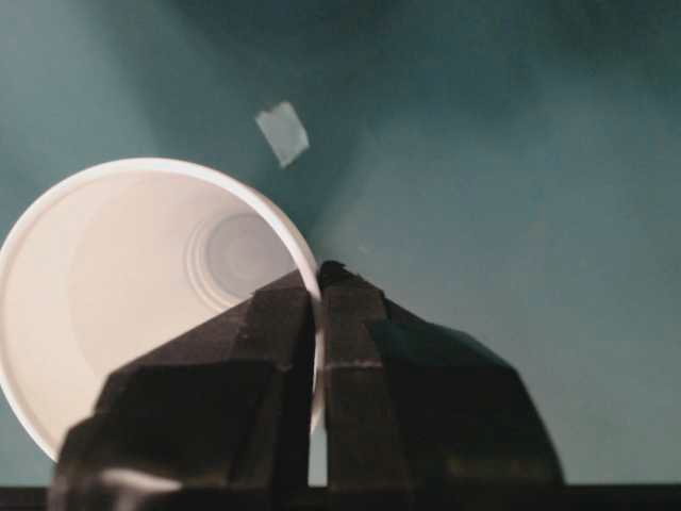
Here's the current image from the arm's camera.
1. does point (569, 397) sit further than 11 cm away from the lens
yes
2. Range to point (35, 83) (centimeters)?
It's 20.8 cm away.
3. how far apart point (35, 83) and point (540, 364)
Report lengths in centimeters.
Roughly 18.6 cm in a straight line.
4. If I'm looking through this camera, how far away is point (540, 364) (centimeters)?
Roughly 22.2 cm.
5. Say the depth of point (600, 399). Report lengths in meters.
Maybe 0.224 m.
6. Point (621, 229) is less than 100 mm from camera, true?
no
